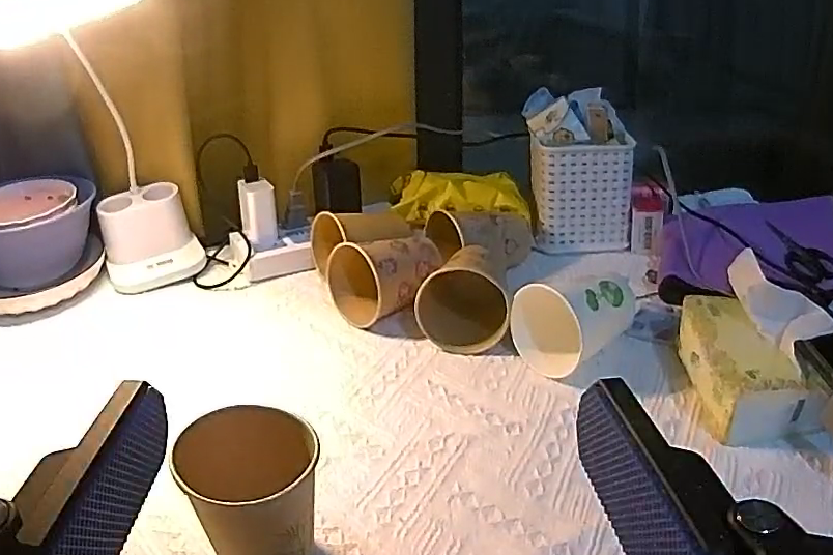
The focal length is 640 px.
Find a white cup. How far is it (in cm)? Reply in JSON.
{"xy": [567, 318], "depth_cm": 42.7}
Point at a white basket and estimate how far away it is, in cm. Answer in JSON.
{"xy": [578, 182], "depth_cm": 60.2}
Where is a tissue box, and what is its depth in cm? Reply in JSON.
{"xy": [751, 392], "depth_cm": 33.4}
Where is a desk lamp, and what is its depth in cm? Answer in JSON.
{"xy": [152, 247], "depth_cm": 61.7}
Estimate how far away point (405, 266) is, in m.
0.522
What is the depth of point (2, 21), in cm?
42.3
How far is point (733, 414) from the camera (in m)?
0.341
